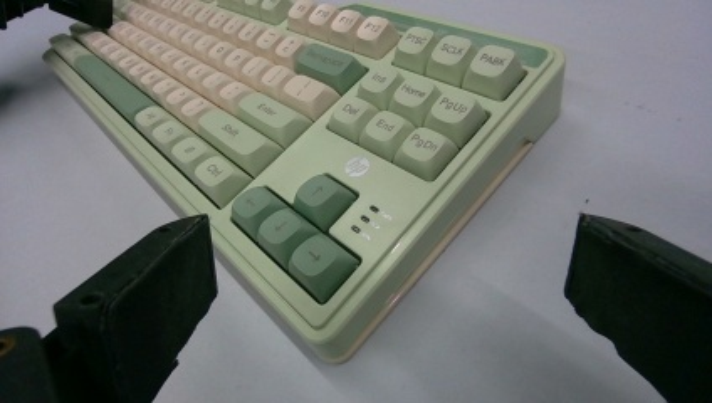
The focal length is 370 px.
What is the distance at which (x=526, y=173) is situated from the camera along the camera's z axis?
0.15m

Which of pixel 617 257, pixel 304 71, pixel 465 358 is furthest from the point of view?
pixel 304 71

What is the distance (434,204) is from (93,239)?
175 mm

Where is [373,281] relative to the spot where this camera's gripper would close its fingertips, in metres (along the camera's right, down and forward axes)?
(-0.003, 0.019, 0.005)

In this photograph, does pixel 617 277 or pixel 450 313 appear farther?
pixel 450 313

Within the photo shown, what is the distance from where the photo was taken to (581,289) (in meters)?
0.08

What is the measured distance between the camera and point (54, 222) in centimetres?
20.3

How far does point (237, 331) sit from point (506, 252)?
0.347 ft

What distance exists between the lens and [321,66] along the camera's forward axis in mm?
174

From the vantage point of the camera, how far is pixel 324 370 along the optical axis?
0.408 feet

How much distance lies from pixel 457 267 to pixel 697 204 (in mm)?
88

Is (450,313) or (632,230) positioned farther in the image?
(450,313)

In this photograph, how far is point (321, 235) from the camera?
0.406ft

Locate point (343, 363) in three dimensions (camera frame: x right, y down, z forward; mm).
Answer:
(-4, 55, 124)

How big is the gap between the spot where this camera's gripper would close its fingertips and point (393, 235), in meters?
0.01

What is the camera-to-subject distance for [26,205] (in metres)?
0.22

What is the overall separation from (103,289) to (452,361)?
0.327ft

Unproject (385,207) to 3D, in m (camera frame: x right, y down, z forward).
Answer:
(0.011, 0.002, 0.130)

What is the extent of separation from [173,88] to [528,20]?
211mm

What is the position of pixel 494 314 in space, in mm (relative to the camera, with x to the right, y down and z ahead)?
(47, 38, 123)

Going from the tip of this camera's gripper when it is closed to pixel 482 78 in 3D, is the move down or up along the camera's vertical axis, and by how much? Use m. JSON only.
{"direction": "up", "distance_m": 0.055}

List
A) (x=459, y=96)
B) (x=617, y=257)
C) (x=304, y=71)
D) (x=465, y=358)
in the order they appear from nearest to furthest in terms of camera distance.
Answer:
(x=617, y=257) < (x=465, y=358) < (x=459, y=96) < (x=304, y=71)

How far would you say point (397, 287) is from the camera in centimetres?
12.6

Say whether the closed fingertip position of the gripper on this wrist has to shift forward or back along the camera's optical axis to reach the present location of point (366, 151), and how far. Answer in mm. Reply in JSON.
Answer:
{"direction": "forward", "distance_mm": 34}

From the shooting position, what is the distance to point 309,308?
0.381 ft

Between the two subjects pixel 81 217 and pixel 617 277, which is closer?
pixel 617 277

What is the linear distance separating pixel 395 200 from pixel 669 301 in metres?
0.08
